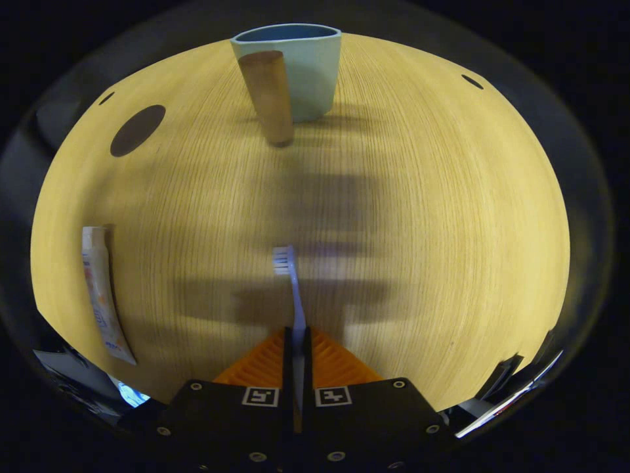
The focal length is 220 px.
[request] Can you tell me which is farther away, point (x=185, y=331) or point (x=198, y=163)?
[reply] Point (x=198, y=163)
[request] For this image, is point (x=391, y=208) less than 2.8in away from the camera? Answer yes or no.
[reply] No
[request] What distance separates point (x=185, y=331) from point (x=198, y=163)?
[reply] 5.9in
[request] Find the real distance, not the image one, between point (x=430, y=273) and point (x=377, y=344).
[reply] 2.7in
